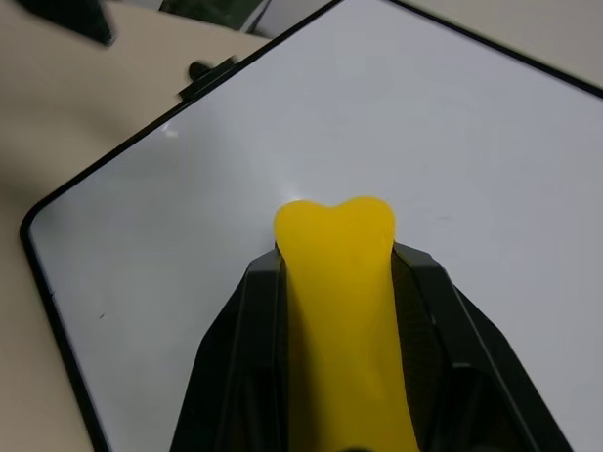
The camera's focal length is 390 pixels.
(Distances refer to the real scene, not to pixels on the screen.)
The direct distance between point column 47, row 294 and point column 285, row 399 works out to 12 cm.
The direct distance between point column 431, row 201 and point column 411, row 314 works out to 6 cm.
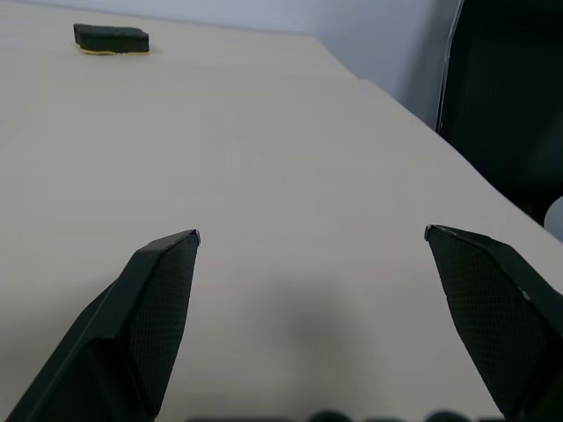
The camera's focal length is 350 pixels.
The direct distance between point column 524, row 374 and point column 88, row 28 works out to 46 cm.
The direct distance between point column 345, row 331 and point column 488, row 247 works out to 7 cm.
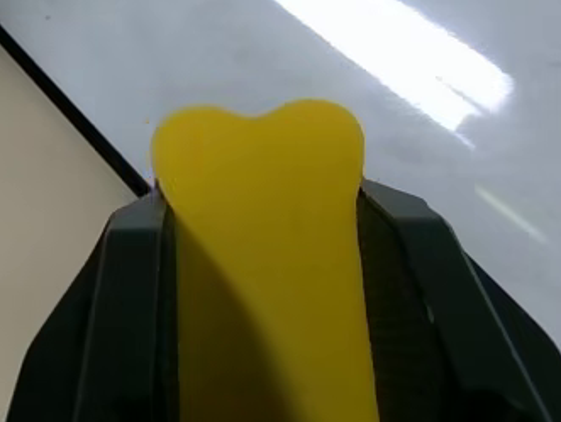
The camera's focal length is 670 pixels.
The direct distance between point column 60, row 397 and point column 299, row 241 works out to 4 cm.
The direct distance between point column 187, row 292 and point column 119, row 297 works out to 2 cm.
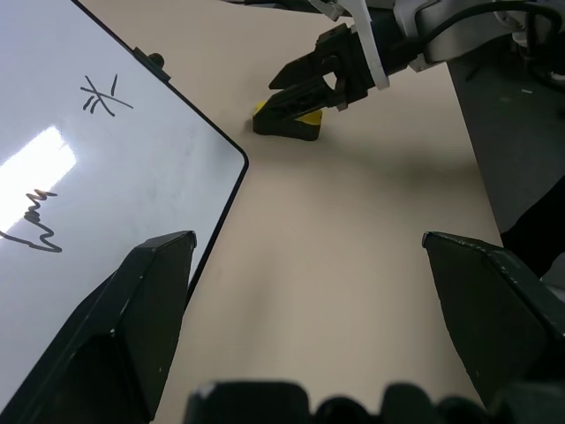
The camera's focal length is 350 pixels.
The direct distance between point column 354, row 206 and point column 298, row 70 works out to 14 cm.
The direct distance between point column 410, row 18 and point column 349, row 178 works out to 13 cm.
